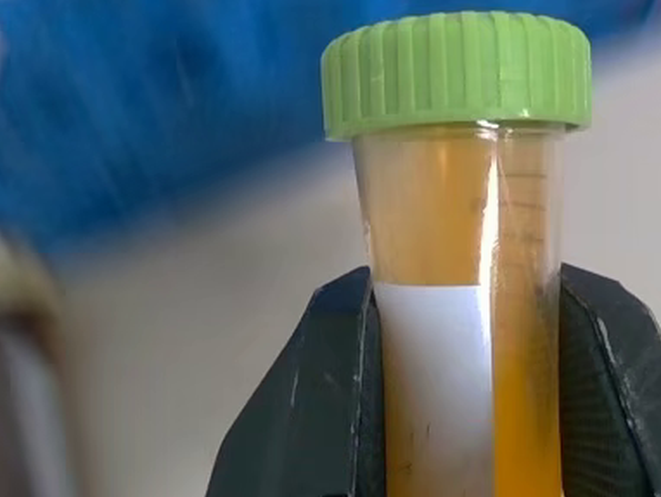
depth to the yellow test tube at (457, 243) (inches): 3.1
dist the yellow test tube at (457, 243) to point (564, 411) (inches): 1.0
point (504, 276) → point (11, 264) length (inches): 6.3
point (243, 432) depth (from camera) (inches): 2.7
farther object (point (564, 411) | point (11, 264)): point (11, 264)
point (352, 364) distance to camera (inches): 2.9
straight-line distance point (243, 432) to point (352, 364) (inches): 0.5
